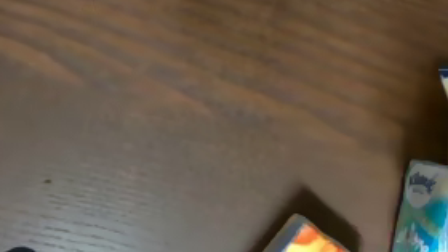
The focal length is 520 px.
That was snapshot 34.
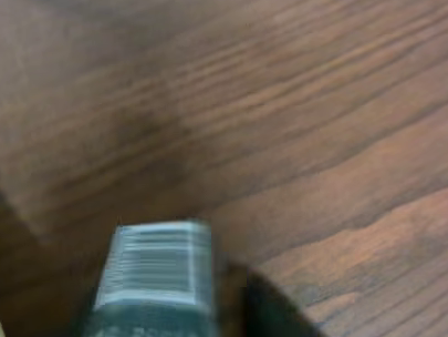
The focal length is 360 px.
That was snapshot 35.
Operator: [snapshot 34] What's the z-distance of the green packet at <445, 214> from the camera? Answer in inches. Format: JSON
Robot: {"answer_in": 10.2}
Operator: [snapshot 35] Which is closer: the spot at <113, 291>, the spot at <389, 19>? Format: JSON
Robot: {"answer": "spot at <113, 291>"}
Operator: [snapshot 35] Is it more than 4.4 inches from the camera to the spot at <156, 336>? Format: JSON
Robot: {"answer": false}
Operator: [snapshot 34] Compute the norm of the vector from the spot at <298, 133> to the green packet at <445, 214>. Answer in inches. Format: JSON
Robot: {"answer_in": 3.7}
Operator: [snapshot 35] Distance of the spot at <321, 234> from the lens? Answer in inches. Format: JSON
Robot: {"answer_in": 5.5}
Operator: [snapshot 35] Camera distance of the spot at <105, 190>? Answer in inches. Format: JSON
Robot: {"answer_in": 5.3}
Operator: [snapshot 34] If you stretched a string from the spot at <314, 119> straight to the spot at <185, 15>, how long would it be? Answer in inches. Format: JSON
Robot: {"answer_in": 3.8}
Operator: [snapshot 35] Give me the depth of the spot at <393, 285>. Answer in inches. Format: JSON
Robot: {"answer_in": 5.5}
